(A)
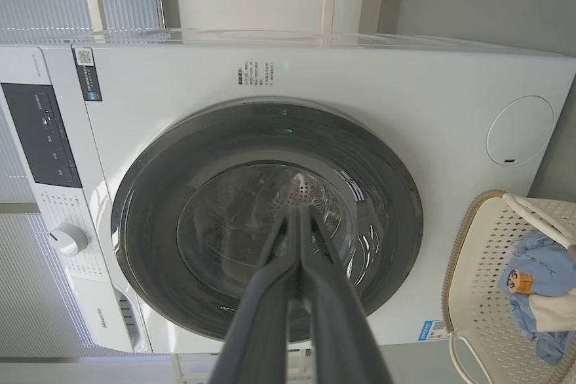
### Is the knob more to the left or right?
left

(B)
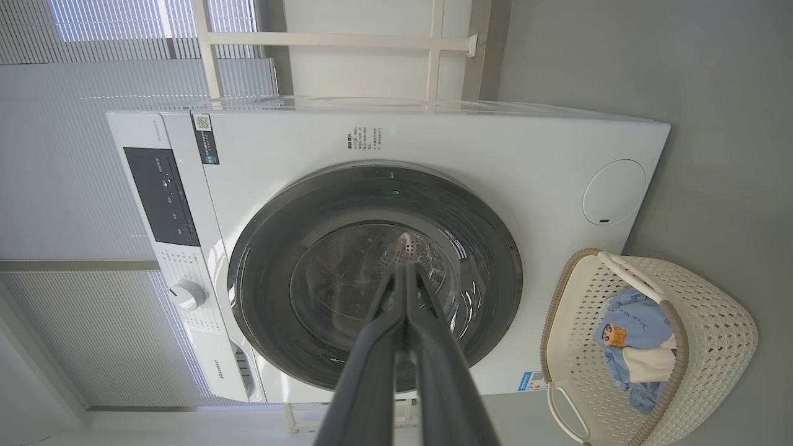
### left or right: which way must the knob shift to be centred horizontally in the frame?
right

